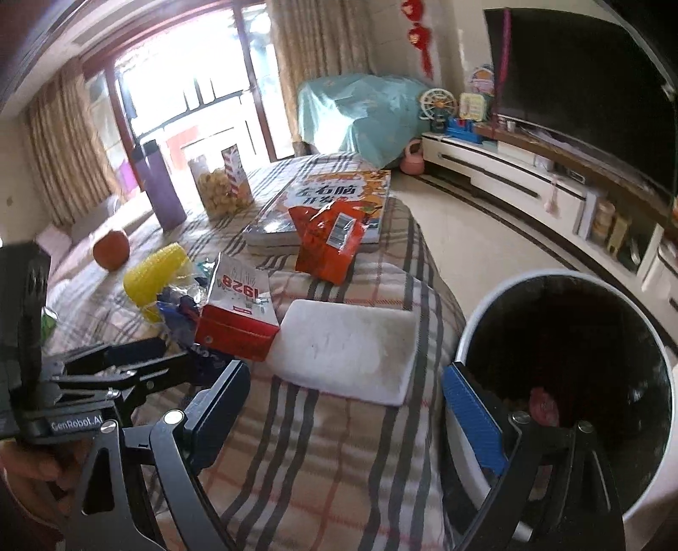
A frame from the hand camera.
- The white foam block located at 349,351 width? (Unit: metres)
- Around 0.051 m across.
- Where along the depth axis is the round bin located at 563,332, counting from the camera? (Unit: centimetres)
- Around 17.0 cm.
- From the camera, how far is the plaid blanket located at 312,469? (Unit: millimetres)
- 122 mm, roughly.
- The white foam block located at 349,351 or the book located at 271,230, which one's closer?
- The white foam block is closer.
